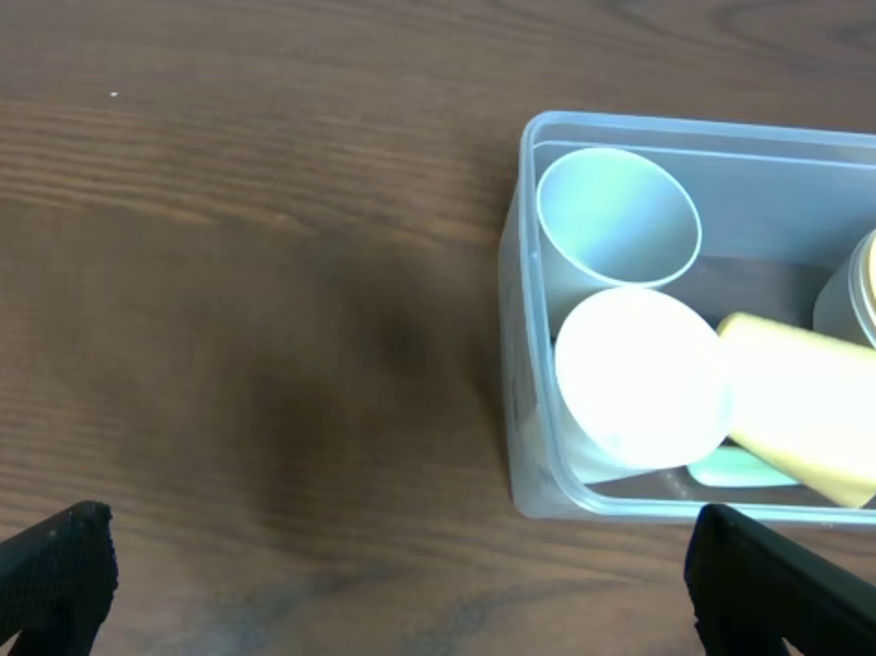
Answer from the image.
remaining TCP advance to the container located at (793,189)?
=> 0.264 m.
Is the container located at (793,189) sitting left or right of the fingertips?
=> Right.
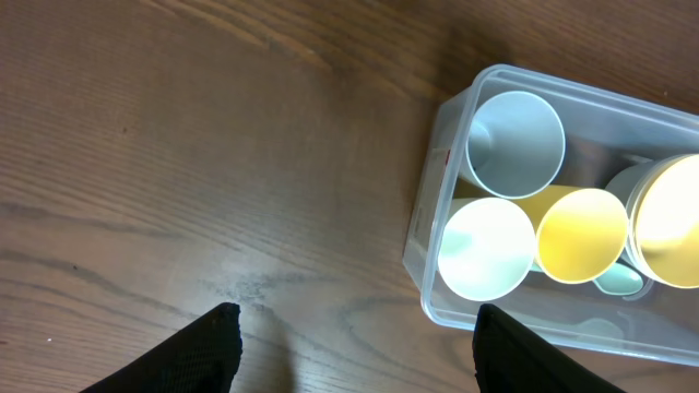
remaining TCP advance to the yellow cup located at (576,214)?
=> 0.173 m.
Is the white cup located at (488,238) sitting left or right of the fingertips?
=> Right.
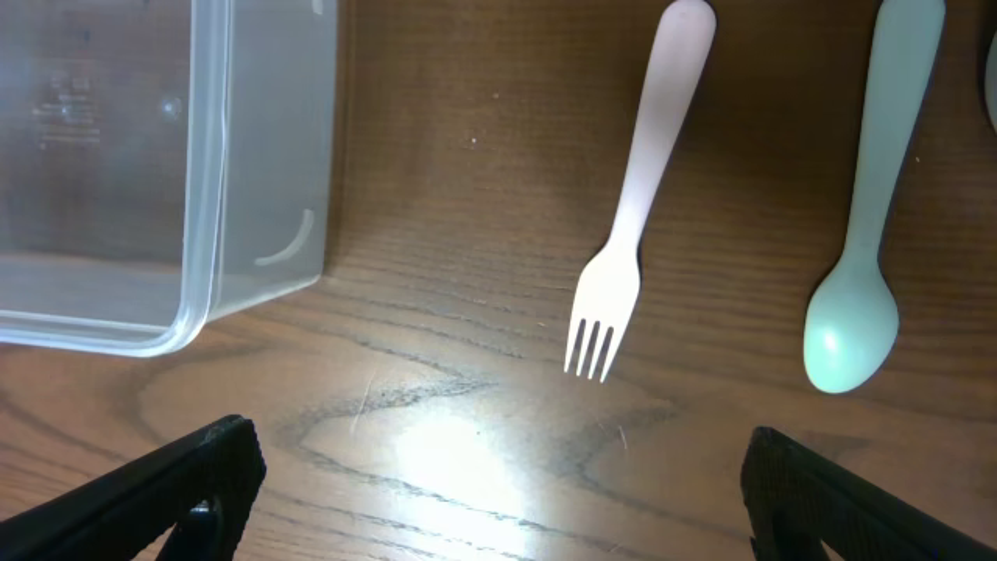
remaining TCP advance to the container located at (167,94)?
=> 0.183 m.
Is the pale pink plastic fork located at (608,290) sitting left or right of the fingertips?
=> Right.
